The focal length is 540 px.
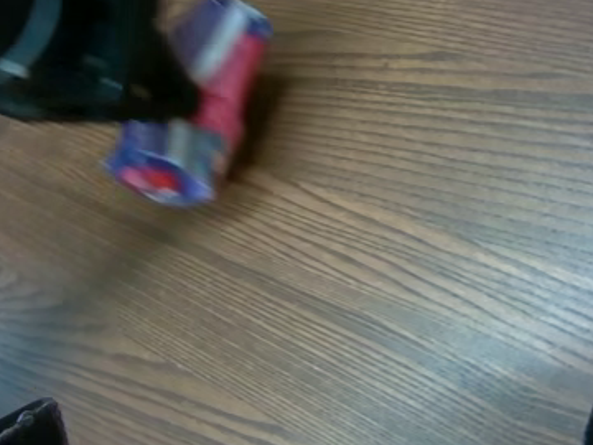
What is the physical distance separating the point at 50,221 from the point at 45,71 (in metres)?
0.29

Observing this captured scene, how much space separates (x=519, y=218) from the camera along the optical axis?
1.067 feet

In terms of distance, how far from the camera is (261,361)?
0.38 m

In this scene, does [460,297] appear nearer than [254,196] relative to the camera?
Yes

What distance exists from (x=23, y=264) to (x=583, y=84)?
1.574ft

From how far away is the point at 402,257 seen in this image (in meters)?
0.35

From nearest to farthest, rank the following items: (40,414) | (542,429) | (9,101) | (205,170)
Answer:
(40,414), (9,101), (542,429), (205,170)

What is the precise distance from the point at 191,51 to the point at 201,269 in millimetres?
165

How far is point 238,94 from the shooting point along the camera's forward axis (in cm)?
34.9

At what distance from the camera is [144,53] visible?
0.28 m

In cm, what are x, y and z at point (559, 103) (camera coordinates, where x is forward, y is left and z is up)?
(33.0, -16.7, 7.5)

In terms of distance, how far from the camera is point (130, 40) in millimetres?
243

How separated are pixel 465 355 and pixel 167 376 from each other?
222mm

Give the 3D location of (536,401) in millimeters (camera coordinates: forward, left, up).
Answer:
(299, -139, -103)

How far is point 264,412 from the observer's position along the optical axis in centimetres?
36.8

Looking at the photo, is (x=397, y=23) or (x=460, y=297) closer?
(x=460, y=297)

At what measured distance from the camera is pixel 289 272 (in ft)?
1.26

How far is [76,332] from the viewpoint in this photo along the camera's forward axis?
45.5 centimetres

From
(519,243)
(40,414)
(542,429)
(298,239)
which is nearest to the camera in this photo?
(40,414)

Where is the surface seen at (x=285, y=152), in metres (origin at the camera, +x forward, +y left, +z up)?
(0.407, 0.007, 0.053)

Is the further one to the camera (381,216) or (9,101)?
(381,216)

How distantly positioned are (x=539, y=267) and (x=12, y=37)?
0.971ft

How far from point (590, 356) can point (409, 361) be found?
0.10 metres
